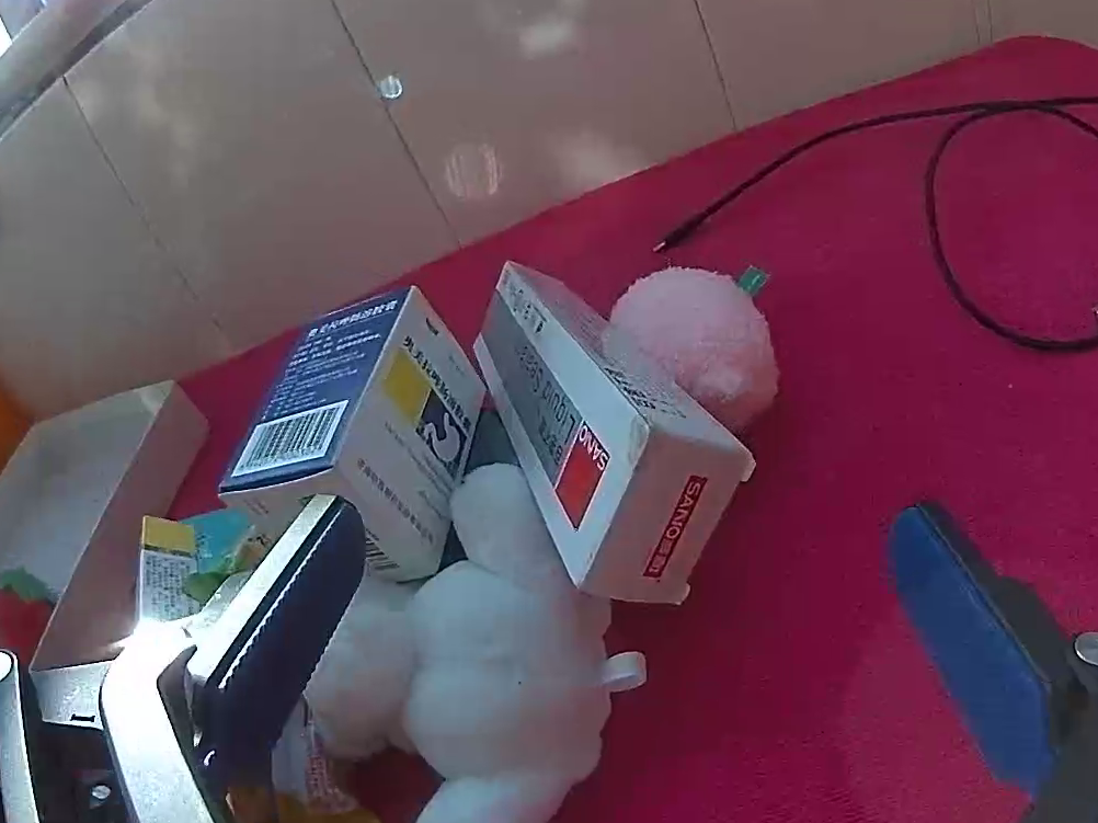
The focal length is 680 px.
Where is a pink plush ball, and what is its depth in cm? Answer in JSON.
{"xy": [700, 347], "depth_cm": 21.8}
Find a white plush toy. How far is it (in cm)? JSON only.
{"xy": [492, 665], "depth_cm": 15.2}
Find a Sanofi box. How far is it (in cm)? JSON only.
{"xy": [613, 446], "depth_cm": 15.1}
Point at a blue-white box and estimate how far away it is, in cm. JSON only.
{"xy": [361, 424], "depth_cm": 17.0}
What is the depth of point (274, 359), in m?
0.422
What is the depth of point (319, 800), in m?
0.146
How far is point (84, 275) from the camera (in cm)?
39.2
